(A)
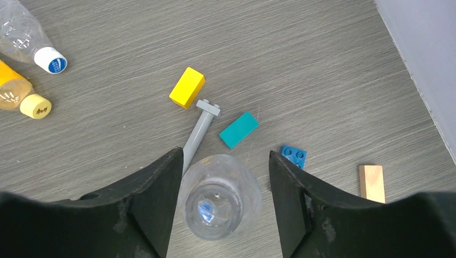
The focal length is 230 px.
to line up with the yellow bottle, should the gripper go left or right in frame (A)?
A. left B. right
A.
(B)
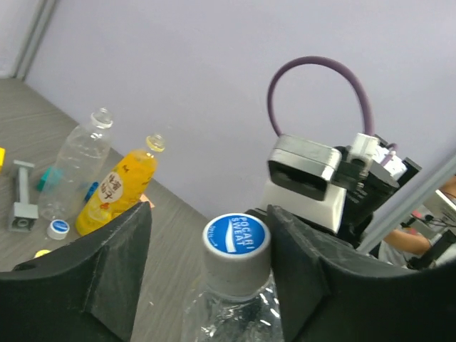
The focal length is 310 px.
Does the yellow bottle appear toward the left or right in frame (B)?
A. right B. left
B.
